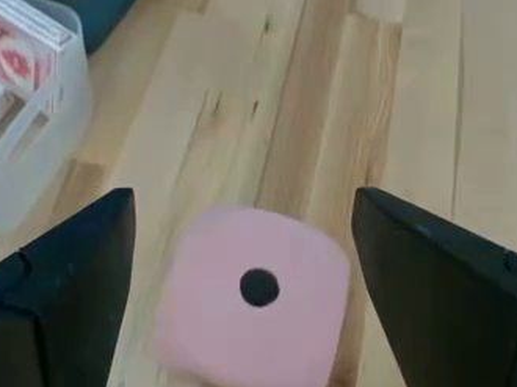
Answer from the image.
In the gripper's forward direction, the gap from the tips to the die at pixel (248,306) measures 3.2 in.
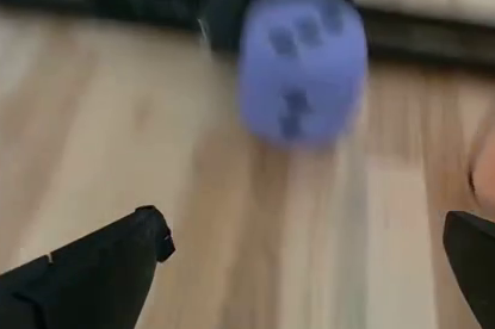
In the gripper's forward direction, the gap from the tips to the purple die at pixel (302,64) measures 5.9 in.
